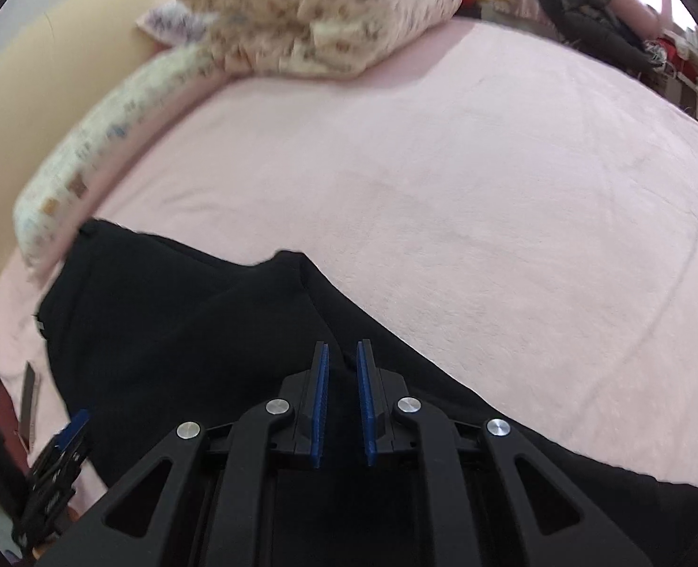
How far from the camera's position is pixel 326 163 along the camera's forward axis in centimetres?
27.1

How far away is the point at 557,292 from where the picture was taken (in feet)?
0.570

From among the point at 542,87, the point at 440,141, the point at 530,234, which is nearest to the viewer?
the point at 530,234

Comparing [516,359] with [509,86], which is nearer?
[516,359]

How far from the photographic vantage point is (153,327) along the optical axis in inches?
7.06

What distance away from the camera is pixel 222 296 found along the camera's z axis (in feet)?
0.600

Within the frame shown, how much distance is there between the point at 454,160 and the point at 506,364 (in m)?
0.190

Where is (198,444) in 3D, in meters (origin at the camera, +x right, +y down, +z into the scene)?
(-0.037, 0.041, 0.058)

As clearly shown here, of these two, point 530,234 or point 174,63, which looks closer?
point 530,234

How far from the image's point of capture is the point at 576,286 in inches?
6.78

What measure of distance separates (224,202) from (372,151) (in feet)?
0.516

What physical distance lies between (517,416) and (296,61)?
517 mm

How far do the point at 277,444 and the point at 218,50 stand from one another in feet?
2.105

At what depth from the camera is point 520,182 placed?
22.4cm

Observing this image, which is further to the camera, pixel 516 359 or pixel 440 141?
pixel 440 141

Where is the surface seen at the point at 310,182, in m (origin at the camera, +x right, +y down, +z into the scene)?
(-0.036, -0.095, 0.260)

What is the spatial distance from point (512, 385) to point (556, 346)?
0.043m

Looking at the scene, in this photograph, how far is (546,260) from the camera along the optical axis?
18.7cm

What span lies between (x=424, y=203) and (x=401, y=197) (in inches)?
0.82

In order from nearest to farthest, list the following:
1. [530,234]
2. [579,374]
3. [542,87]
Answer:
[579,374], [530,234], [542,87]

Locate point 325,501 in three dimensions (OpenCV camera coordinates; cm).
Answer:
(-1.2, 11.7, 12.4)

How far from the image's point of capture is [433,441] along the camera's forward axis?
0.062m

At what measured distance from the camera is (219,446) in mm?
63
